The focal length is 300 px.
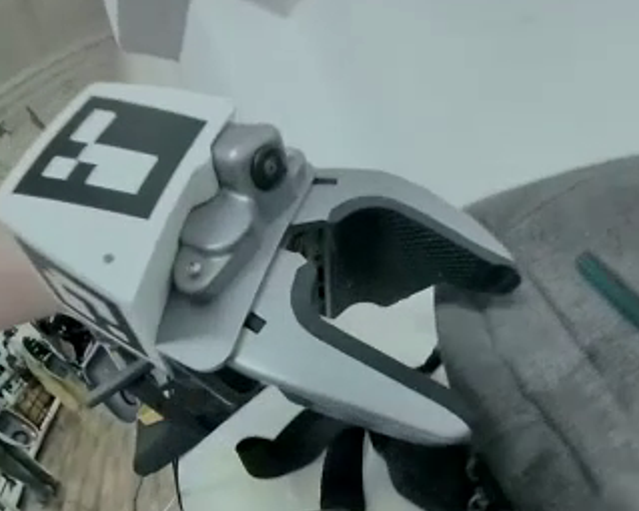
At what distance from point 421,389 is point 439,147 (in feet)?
1.871

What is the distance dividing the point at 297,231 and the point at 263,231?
0.016 meters

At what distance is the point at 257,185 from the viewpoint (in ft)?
0.478

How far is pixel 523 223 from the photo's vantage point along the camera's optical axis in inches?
6.76

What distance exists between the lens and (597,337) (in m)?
0.106

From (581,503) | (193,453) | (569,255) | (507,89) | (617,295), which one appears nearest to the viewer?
(581,503)

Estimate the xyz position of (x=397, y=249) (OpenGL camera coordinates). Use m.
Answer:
(0.040, 0.004, -0.161)

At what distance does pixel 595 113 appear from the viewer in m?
0.304

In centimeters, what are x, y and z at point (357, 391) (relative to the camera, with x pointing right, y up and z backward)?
(1.3, -5.1, -10.6)

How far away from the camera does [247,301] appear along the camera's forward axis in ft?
0.427

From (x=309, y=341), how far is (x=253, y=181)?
75 mm

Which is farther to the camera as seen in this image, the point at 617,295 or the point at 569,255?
the point at 569,255

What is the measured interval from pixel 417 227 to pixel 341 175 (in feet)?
0.161

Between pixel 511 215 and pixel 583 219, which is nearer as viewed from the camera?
pixel 583 219

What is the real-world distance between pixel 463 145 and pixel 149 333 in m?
0.561

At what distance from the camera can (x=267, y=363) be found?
0.117 metres

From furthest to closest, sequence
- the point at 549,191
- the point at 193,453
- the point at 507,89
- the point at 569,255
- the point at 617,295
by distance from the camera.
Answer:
1. the point at 507,89
2. the point at 193,453
3. the point at 549,191
4. the point at 569,255
5. the point at 617,295

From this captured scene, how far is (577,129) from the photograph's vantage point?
33.5 centimetres

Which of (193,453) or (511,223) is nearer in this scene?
(511,223)

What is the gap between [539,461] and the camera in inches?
3.33

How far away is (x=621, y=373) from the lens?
0.086m

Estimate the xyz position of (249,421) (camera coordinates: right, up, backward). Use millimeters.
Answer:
(-74, -149, -263)

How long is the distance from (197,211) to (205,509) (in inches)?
8.84
